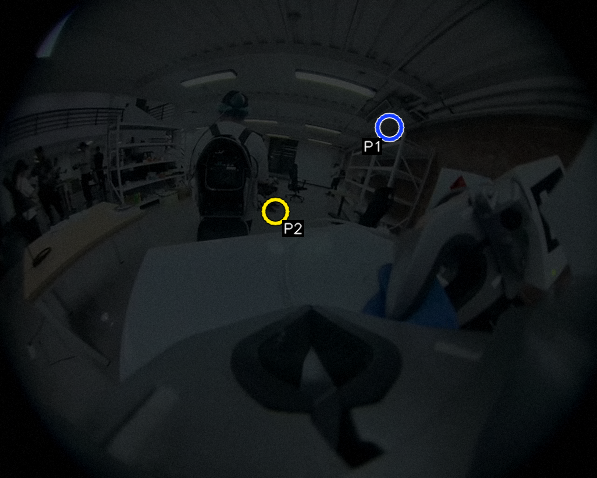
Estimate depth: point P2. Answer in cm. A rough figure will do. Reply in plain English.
The camera sees point P2 at a depth of 306 cm.
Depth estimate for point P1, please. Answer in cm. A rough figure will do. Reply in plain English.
The camera depth at point P1 is 247 cm.
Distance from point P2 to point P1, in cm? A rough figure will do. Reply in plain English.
The vector from point P1 to point P2 has a length of 335 cm.
